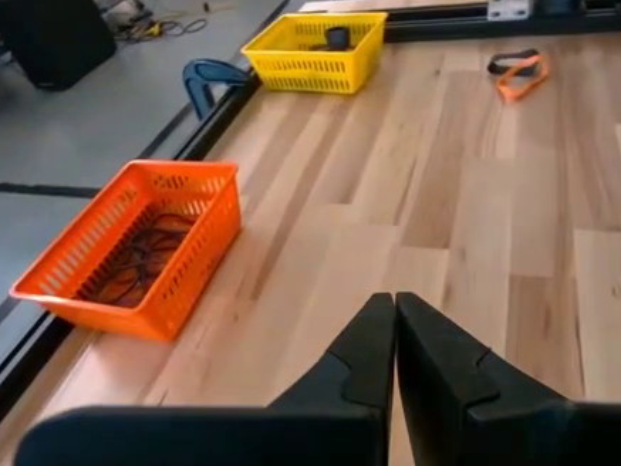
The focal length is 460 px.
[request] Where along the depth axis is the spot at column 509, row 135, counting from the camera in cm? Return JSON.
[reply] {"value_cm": 42.1}
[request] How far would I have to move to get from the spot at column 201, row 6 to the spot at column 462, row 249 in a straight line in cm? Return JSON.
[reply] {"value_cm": 419.4}
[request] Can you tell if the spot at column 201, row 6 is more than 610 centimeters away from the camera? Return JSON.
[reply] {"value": false}
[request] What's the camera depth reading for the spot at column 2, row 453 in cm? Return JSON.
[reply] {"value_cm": 30.8}
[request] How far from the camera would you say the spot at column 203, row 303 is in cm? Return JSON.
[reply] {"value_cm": 36.0}
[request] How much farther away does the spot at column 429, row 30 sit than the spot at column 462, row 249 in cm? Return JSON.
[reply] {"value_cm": 26.0}
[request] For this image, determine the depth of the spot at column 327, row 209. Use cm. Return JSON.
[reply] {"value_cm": 40.5}
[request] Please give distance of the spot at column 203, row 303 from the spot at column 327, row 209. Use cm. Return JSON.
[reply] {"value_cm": 12.9}
